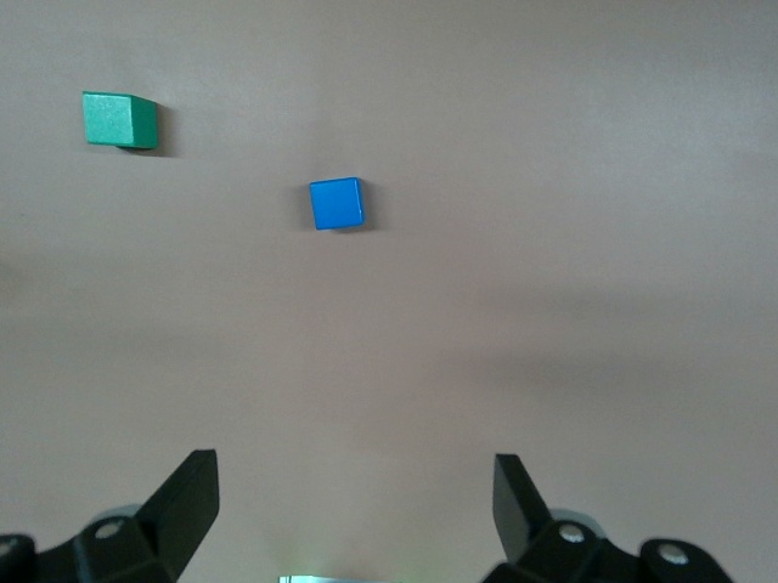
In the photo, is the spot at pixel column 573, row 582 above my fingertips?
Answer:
no
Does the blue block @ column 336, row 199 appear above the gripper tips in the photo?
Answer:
yes
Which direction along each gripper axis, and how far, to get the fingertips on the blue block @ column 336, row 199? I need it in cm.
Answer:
4.4 cm left, 11.8 cm up, 34.0 cm forward
